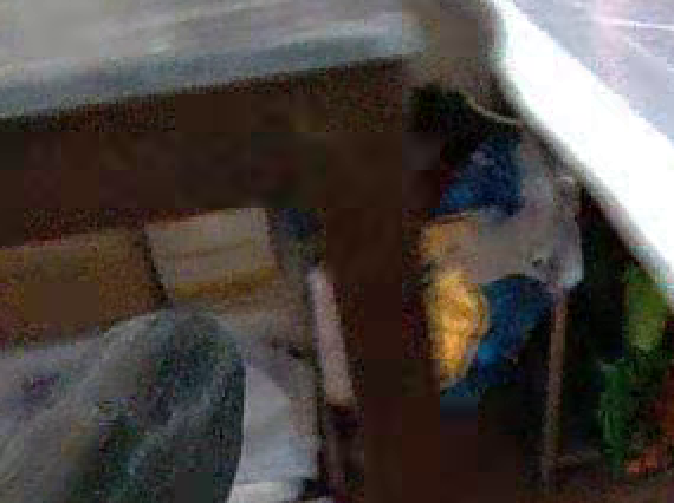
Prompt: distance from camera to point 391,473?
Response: Around 24.6in.

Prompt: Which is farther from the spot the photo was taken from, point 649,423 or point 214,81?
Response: Point 649,423 lies farther out.

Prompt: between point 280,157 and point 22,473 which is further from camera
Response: The farther one is point 280,157.

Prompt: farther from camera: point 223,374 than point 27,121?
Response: nope

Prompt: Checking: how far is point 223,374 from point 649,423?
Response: Close to 40.7in.

